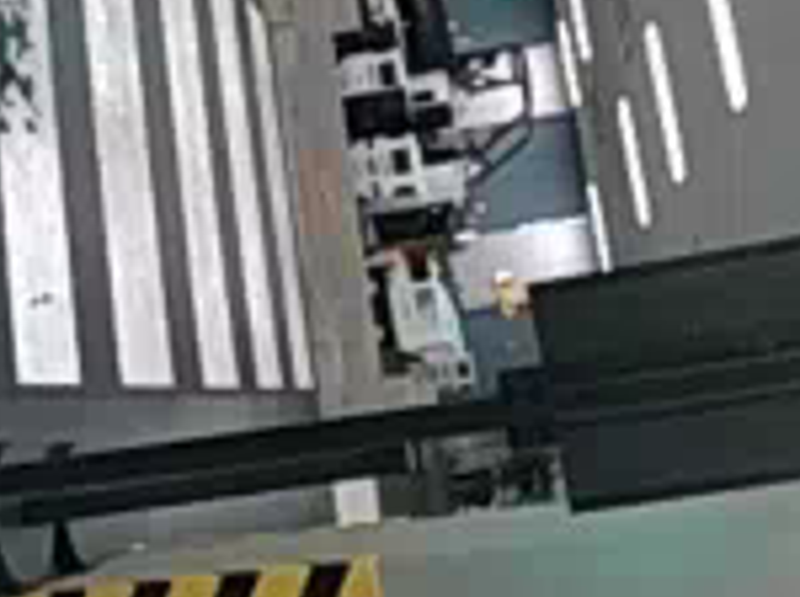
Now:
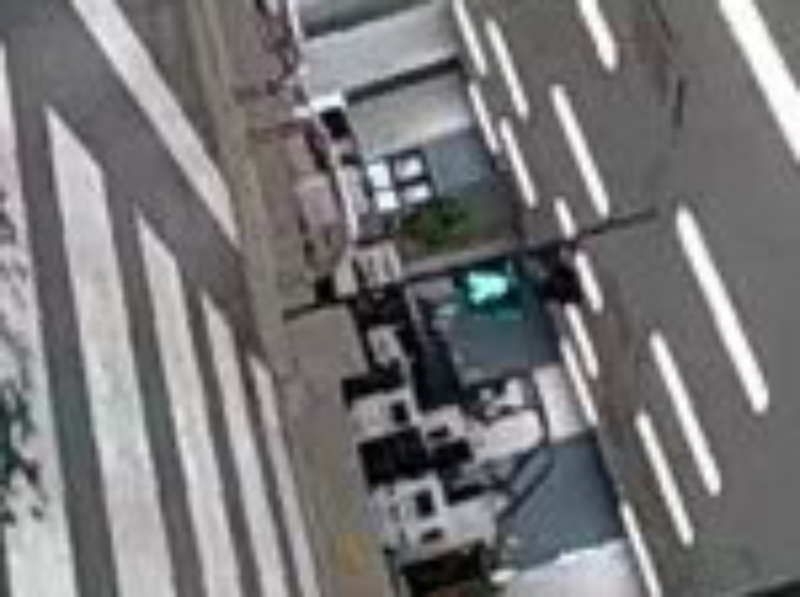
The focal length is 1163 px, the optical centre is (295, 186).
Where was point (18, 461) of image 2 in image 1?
[13, 74]
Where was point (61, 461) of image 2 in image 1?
[54, 80]
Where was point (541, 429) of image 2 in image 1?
[523, 104]
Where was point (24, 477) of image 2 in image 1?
[17, 90]
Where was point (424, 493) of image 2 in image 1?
[401, 151]
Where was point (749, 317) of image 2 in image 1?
[744, 17]
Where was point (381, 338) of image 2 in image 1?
out of view
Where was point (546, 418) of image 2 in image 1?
[531, 94]
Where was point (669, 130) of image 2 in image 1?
out of view
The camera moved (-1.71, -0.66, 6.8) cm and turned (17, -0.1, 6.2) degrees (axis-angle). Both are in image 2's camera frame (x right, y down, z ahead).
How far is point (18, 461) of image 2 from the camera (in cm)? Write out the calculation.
Same point in image 1: (13, 74)
Lens distortion: small
With the camera's turn undone = (13, 74) rotated by (-17, 0.1, -6.2) degrees = (18, 454)
Parallax in y = 454 - 461 = -7 px, too small to triangulate
Estimated depth ≈ 286.0 cm
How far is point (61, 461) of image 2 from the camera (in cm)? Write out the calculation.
Same point in image 1: (54, 80)
Lens distortion: small
With the camera's turn undone = (54, 80) rotated by (-17, 0.1, -6.2) degrees = (60, 456)
Parallax in y = 456 - 461 = -5 px, too small to triangulate
Estimated depth ≈ 316.1 cm
